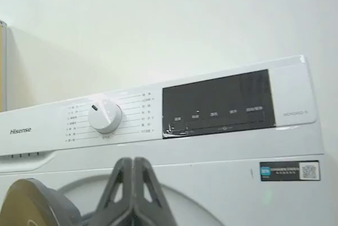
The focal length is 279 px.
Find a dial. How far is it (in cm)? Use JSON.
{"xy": [104, 116], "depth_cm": 45.8}
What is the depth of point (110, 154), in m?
0.455
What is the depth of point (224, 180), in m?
0.373
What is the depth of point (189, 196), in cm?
39.4
